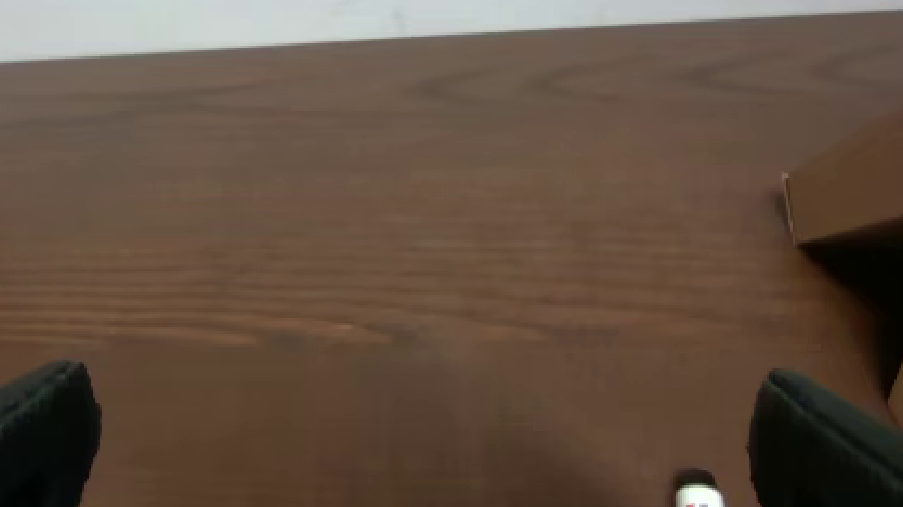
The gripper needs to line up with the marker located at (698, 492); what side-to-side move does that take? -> right 9.7 cm
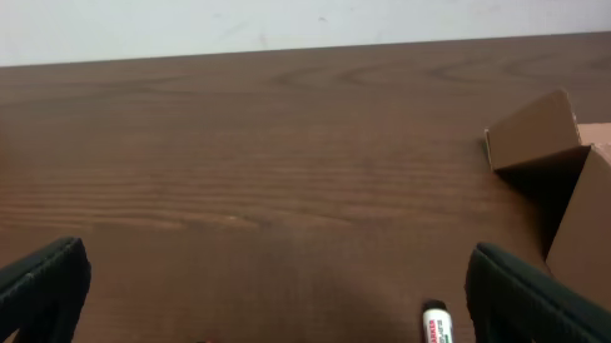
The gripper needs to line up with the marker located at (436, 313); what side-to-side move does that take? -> right 9.7 cm
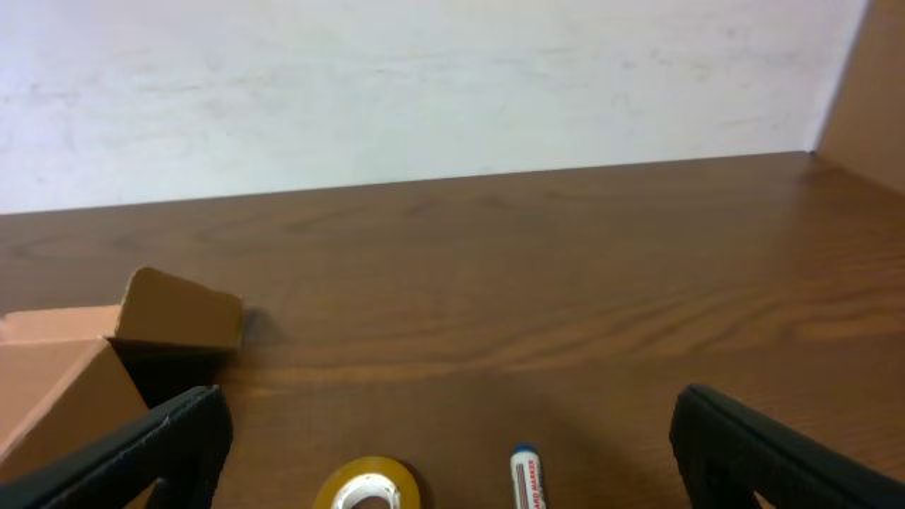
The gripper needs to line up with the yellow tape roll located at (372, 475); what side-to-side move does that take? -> left 4.0 cm
